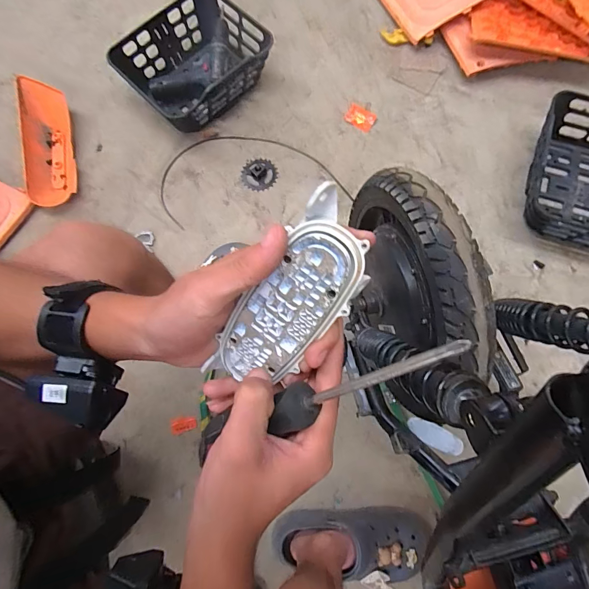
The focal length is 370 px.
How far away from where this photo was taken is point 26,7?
106.9cm

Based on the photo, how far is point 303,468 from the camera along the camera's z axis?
0.22 metres

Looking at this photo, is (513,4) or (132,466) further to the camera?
(513,4)

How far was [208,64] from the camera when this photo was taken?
89.3 centimetres

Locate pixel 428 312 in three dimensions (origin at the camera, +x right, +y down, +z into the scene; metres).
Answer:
(0.175, 0.023, 0.479)

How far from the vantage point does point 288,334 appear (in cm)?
21.9

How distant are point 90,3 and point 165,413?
1.16m

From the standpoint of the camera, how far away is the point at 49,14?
41.79 inches

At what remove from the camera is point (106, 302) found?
0.25 meters

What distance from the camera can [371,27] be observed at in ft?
3.24

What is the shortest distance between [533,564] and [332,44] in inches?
44.17

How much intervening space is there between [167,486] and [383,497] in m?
0.42

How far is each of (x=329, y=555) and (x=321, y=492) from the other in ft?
0.42

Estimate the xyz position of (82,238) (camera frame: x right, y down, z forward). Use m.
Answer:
(-0.204, -0.053, 0.354)

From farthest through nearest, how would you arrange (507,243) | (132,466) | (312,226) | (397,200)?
(507,243) > (132,466) > (397,200) > (312,226)

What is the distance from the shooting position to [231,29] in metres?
0.92

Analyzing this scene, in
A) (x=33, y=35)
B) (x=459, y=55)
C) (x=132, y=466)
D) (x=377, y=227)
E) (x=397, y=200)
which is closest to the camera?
(x=397, y=200)

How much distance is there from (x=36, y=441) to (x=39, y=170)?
2.596ft

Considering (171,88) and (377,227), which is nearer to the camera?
(377,227)

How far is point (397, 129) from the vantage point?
3.010 feet

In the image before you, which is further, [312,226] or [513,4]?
[513,4]

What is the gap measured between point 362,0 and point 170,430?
119.7 cm

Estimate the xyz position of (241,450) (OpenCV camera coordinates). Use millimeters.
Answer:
(-29, 86, 202)
